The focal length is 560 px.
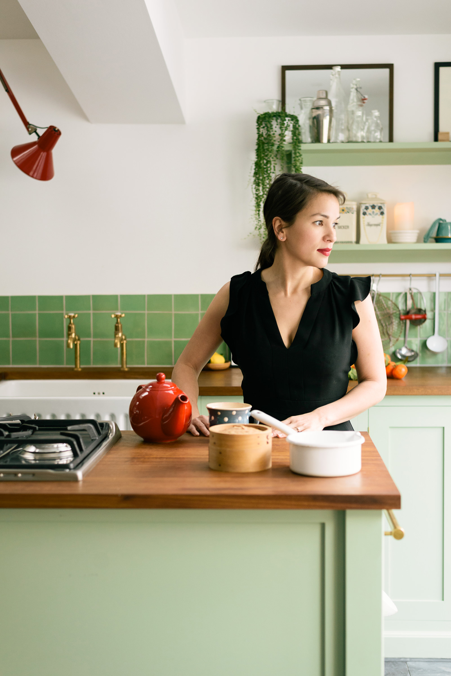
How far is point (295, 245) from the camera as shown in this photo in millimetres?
1585

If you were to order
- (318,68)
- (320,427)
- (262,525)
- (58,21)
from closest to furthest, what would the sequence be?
(262,525) → (320,427) → (58,21) → (318,68)

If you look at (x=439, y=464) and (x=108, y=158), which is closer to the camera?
(x=439, y=464)

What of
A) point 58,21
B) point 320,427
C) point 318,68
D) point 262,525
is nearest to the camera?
point 262,525

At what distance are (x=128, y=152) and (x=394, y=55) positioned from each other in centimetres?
150

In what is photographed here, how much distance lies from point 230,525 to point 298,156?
2.16m

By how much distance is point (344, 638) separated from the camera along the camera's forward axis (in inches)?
39.3

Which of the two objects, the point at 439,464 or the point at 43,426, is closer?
the point at 43,426

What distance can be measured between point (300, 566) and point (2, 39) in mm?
3120

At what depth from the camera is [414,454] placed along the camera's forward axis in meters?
2.28

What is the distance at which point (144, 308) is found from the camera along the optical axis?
10.1ft

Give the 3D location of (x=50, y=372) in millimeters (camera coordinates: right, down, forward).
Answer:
(-882, 176, 2836)

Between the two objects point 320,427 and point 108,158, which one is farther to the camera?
point 108,158

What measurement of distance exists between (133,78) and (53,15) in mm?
506

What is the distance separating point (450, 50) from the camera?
116 inches

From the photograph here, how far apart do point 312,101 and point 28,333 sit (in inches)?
76.7

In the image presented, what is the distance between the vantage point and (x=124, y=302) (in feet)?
10.1

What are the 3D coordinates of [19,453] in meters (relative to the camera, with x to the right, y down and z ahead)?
(-0.43, 0.24, 1.16)

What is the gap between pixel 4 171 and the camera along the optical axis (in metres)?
3.04

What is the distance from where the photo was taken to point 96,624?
3.34 feet

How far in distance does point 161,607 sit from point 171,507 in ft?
0.68

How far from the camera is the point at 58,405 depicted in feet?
7.97

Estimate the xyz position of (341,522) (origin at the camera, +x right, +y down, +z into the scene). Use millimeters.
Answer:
(203, 323, 986)
